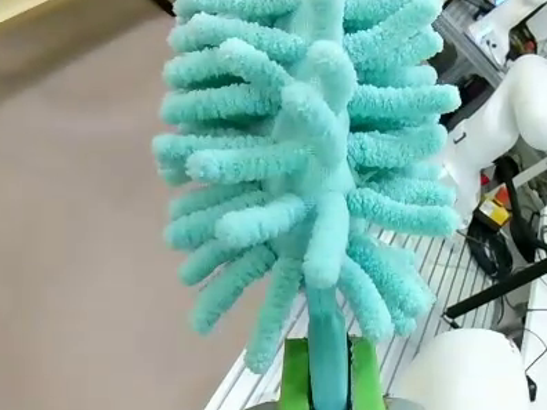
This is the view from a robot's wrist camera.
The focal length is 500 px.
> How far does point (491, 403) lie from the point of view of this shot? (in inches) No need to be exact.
14 in
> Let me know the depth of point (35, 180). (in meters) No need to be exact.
0.51 m
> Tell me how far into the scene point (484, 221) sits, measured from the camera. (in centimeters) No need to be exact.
118 cm
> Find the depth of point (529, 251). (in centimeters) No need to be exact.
115 cm
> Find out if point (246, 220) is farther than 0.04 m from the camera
Yes
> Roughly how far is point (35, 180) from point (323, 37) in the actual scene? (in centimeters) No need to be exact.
50 cm
